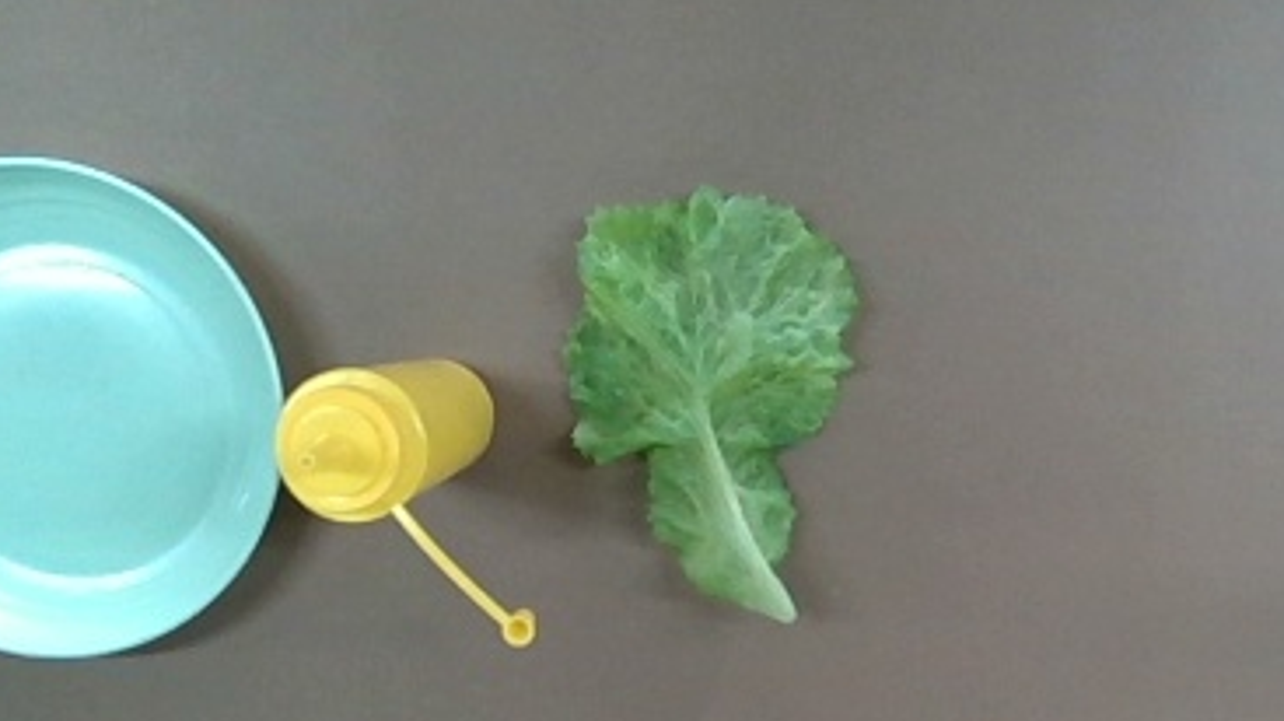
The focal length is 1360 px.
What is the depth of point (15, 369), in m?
0.551
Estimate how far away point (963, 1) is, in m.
0.526
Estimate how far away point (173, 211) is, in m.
0.520
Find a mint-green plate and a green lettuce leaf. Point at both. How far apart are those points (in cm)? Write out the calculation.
Mint-green plate: at (33, 372), depth ~ 55.1 cm
Green lettuce leaf: at (711, 362), depth ~ 53.1 cm
Offset across the image ~ 27.9 cm
Depth offset = 55.1 - 53.1 = 2.0 cm
Distance = sqrt(offset across the image**2 + depth offset**2) = sqrt(27.9**2 + 2.0**2) = 28.0 cm
